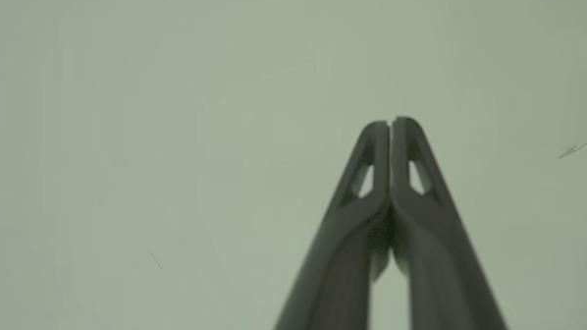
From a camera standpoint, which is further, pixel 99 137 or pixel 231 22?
pixel 99 137

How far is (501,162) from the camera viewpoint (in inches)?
26.03

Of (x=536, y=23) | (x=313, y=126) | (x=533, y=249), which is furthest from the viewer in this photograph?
(x=533, y=249)

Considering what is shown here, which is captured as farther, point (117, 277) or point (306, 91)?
point (117, 277)

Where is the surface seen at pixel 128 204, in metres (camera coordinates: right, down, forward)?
(-0.222, 0.053, 0.705)

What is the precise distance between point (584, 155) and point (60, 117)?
70.2 centimetres

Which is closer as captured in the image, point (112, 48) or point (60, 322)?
point (112, 48)

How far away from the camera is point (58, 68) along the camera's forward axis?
1.860 ft

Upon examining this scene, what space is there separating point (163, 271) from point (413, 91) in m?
0.477

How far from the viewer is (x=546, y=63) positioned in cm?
55.4

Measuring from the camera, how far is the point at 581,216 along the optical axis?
28.84 inches

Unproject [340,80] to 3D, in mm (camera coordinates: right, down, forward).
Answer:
(58, -104, 580)

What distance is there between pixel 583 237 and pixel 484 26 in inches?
18.13

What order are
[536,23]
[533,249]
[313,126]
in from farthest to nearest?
[533,249] > [313,126] > [536,23]

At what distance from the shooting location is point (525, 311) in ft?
2.973

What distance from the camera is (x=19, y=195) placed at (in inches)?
27.07

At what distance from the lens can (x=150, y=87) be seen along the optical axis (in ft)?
1.923

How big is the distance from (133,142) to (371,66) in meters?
0.315

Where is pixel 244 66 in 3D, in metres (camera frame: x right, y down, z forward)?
(-0.055, -0.116, 0.569)

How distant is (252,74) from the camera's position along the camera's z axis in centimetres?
57.6

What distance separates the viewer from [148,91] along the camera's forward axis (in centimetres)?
59.0

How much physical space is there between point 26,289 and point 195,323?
0.868 feet

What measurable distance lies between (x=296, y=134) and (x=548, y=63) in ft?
1.094
